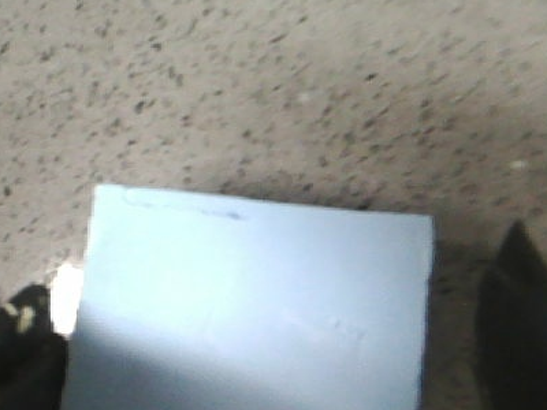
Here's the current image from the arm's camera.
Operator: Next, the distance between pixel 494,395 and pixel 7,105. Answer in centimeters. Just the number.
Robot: 14.9
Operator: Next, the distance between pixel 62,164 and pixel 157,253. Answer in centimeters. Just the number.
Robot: 8.5
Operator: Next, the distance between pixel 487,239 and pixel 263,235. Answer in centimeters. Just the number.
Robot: 8.0
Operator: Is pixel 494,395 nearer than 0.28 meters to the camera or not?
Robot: Yes.
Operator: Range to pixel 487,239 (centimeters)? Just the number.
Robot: 17.1
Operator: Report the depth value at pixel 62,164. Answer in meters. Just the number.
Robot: 0.188
